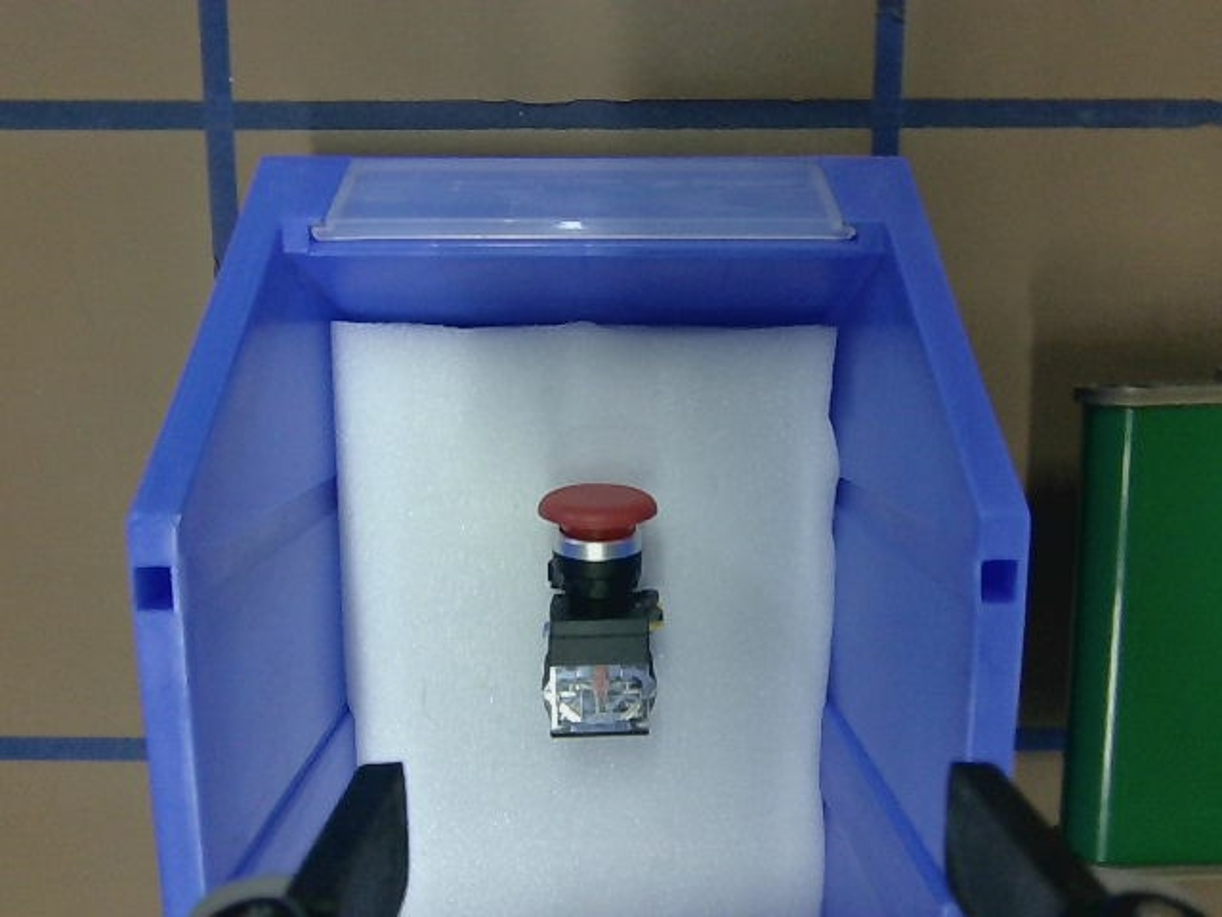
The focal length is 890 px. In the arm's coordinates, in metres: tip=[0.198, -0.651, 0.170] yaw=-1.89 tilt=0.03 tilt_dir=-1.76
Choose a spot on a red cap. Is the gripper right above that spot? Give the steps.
Red cap: pixel (587, 511)
Going straight down, the gripper lands at: (645, 589)
Offset right in the image ≈ -0.019 m
Offset up in the image ≈ 0.031 m
Image right, in the arm's axes = (cos(yaw), sin(yaw)) = (cos(-1.89), sin(-1.89)) = (-0.314, -0.949)
Image up, in the arm's axes = (-sin(yaw), cos(yaw)) = (0.949, -0.314)
Move = offset right × image right + offset up × image up = -0.019 × (-0.314, -0.949) + 0.031 × (0.949, -0.314) = (0.035, 0.008) m
Goal = tip + move = (0.198, -0.651) + (0.035, 0.008) = (0.233, -0.643) m
Length of the move = √(0.035² + 0.008²) = 0.036 m
Lined up (within 0.02 m)? 0.036 ≥ 0.02, so no
